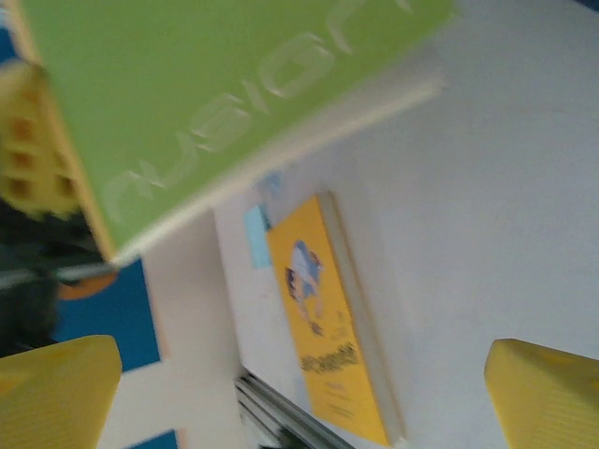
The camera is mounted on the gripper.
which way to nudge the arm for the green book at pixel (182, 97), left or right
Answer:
left
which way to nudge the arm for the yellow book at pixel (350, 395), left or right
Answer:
right
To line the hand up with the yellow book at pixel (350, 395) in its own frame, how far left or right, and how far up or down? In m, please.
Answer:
right by 0.044 m, down by 0.209 m
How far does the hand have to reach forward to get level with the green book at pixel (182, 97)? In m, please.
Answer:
0.061 m
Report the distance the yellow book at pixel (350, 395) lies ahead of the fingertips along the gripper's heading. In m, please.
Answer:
0.154 m
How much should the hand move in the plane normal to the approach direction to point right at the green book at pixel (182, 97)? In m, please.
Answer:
left by 0.041 m, up by 0.055 m
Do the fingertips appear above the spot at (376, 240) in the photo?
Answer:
no
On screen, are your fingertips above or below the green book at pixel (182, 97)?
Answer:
below
